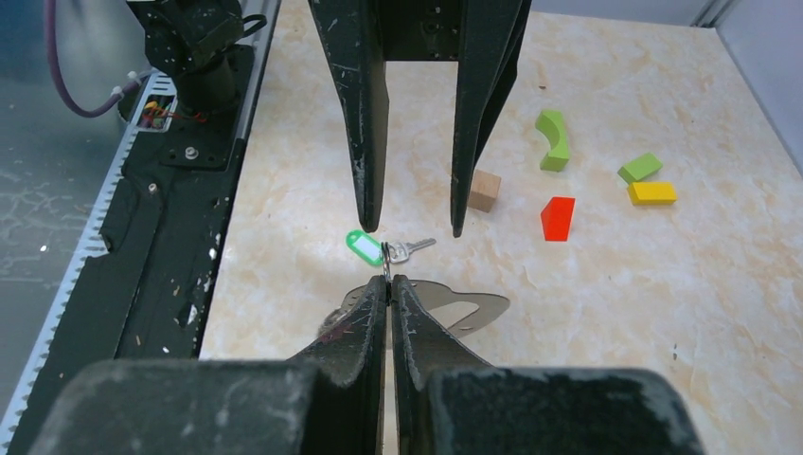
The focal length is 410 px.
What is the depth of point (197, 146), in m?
0.448
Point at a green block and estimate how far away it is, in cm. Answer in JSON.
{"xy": [645, 165], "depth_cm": 49.5}
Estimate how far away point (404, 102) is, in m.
0.523
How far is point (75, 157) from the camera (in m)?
0.430
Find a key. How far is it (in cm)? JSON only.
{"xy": [402, 248], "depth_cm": 42.3}
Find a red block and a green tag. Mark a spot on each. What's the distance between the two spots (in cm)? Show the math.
Red block: pixel (556, 215), depth: about 43.5 cm
Green tag: pixel (364, 245), depth: about 41.9 cm
Gap in the image plane: about 20.5 cm
Depth gap = 43.5 - 41.9 = 1.6 cm
Distance = sqrt(gap in the image plane^2 + depth gap^2) = sqrt(20.5^2 + 1.6^2) = 20.6 cm
